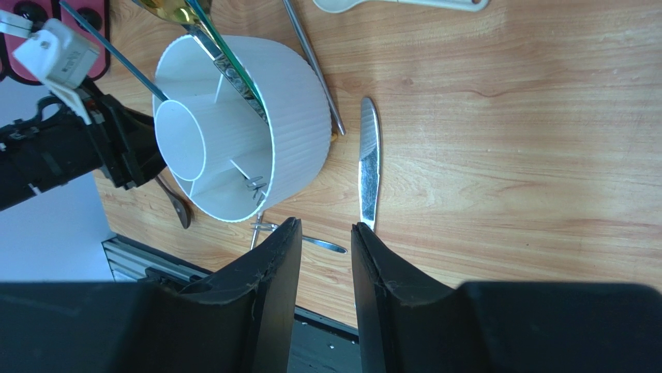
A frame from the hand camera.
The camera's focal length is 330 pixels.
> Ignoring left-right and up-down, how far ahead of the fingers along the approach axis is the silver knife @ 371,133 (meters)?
0.135 meters along the approach axis.
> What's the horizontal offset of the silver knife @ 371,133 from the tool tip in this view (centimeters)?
3.8 centimeters to the right, roughly.
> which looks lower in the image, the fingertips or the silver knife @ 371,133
The fingertips are lower in the image.
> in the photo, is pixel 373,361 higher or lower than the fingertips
In the photo, pixel 373,361 appears lower than the fingertips.
